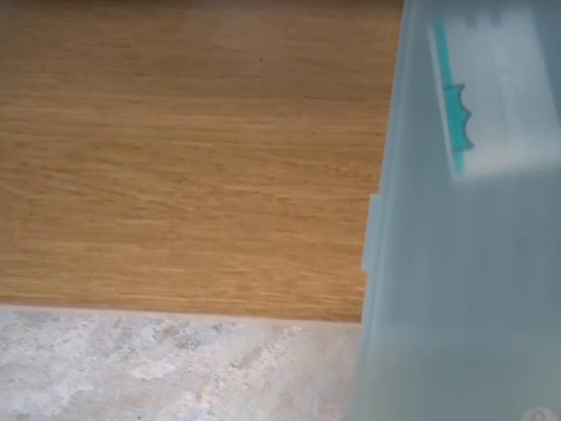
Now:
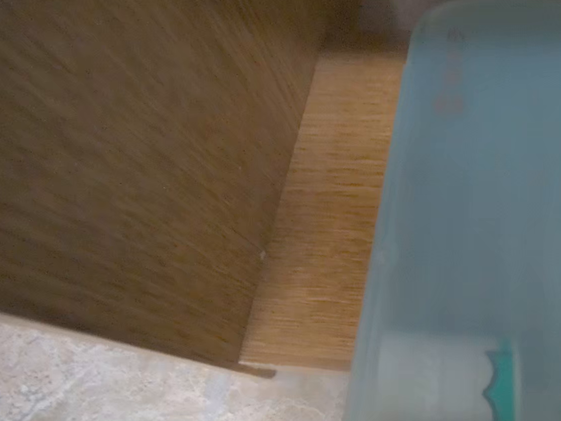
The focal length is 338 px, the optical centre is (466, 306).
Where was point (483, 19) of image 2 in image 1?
out of view
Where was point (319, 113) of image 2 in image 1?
out of view
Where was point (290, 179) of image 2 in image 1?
out of view
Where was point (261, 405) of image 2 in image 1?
out of view
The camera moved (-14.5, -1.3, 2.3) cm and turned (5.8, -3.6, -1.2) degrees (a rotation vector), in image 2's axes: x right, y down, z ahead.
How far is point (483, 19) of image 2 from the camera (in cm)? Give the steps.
Same point in image 1: out of view, so can't triangulate
Estimated depth ≈ 13.5 cm
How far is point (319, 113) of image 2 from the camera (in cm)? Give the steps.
Same point in image 1: out of view, so can't triangulate
Estimated depth ≈ 14.9 cm
